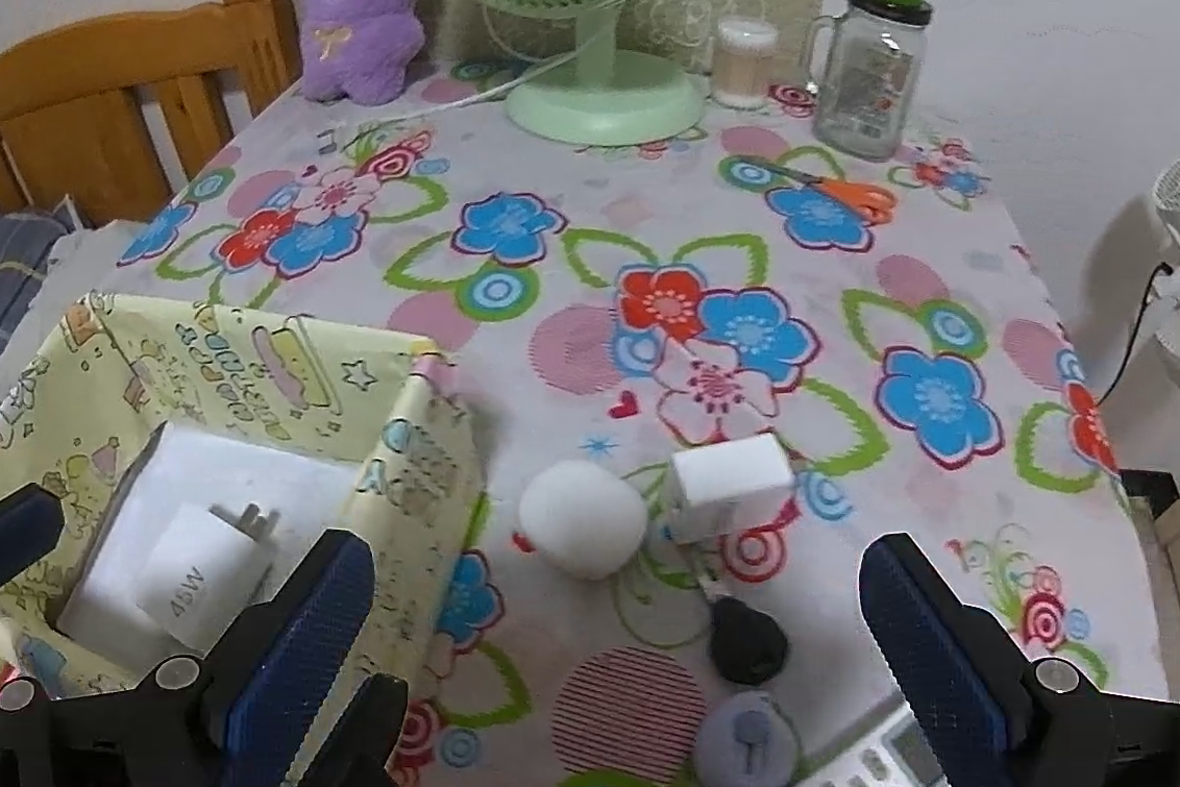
[request] Pretend the robot grabs the small jar and brings it to the yellow cartoon-print fabric box at (246,348). Does the gripper carry it left or right in the frame? Return JSON.
[reply] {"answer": "left"}
[request] To reach the small jar, which is stationary, would the white cube adapter move closer to the camera or farther from the camera? Return JSON.
[reply] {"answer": "farther"}
[request] So to get the grey round case at (746,744) to the small jar, are we moving it closer to the camera or farther from the camera? Return JSON.
[reply] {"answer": "farther"}
[request] Going by the photo, to move the yellow cartoon-print fabric box at (246,348) to where the black key fob is, would you go right or left? Return JSON.
[reply] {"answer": "right"}
[request] in the frame, does the grey round case at (746,744) sit left or right of the yellow cartoon-print fabric box at (246,348)? Return JSON.
[reply] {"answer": "right"}
[request] In image coordinates, must the white oval case at (585,515) move up or down to reach the yellow cartoon-print fabric box at (246,348)? Return JSON.
[reply] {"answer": "up"}
[request] Hey, the place where the black key fob at (746,645) is: how would the white oval case at (585,515) have to move to get there, in the camera's left/right, up/down and forward/back? Report lengths in centimetres. Count right and up and forward as positive. Return JSON.
[reply] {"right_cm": 6.4, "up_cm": -5.0, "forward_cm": -2.3}
